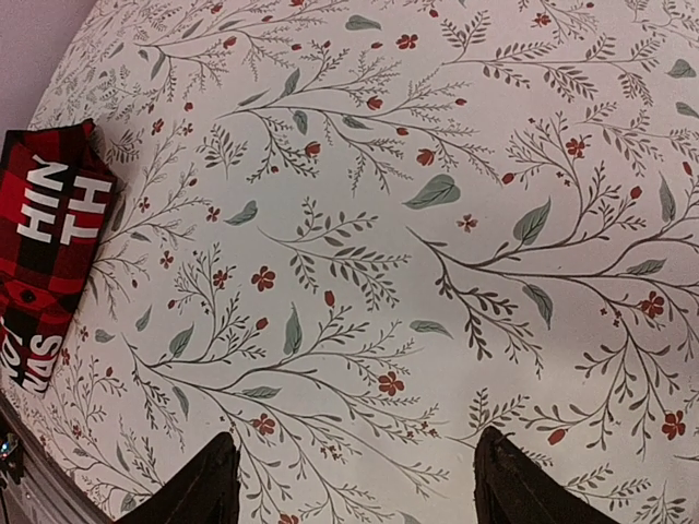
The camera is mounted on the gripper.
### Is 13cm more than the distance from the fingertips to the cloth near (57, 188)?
No

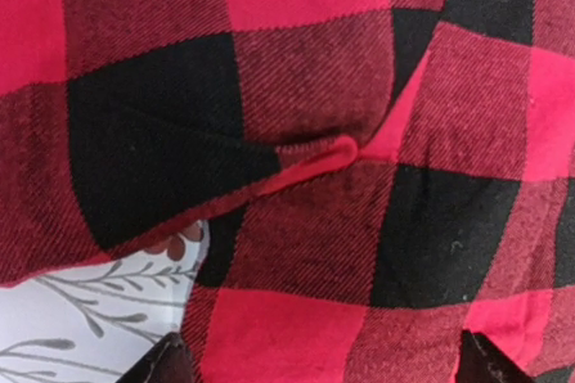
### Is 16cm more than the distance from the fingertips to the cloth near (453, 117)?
Yes

